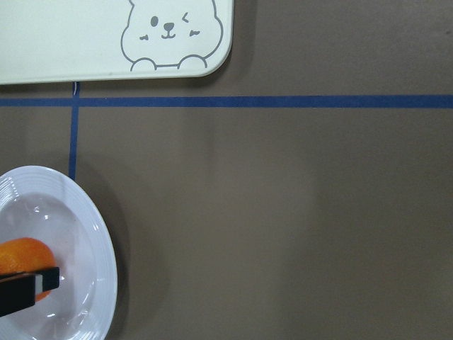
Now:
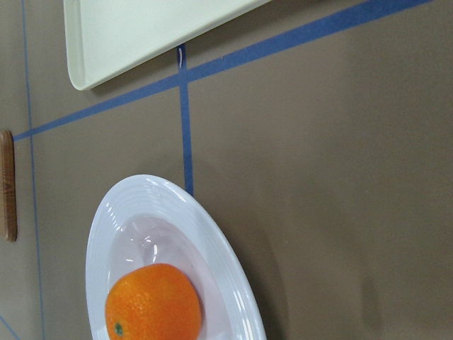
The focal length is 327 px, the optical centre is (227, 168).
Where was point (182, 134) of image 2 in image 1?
[70, 140]
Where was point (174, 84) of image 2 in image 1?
[67, 104]
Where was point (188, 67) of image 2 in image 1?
[80, 96]
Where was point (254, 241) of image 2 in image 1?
[115, 213]
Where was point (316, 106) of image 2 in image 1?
[158, 142]
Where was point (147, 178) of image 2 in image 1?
[43, 168]
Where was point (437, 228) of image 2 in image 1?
[202, 208]
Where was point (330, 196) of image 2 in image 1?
[160, 190]
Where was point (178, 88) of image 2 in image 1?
[70, 108]
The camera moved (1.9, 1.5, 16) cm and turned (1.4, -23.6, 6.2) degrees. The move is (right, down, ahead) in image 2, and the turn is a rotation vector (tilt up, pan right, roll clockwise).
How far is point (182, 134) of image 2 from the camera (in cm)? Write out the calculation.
Match in image 1: (70, 140)
Lens distortion: small
With the camera's turn undone = (70, 140) rotated by (-1.4, 23.6, -6.2) degrees = (214, 159)
Parallax in x = 214 - 182 = 32 px
Pixels from centre = 214 - 227 = -13 px
Depth = (focal length * move right - pixels from centre * move ahead) / parallax = (327 * 1.9 - (-13) * 16) / 32 = (621.3 - (-208)) / 32 = 829.3 / 32 = 25.9 cm
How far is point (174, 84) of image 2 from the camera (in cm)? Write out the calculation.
Match in image 1: (67, 104)
Lens distortion: small
With the camera's turn undone = (67, 104) rotated by (-1.4, 23.6, -6.2) degrees = (208, 127)
Parallax in y = 127 - 84 = 43 px
Pixels from centre = 127 - 168 = -41 px
Depth = (focal length * move down - pixels from centre * move ahead) / parallax = (327 * 1.5 - (-41) * 16) / 43 = (490.5 - (-656)) / 43 = 1146.5 / 43 = 26.7 cm
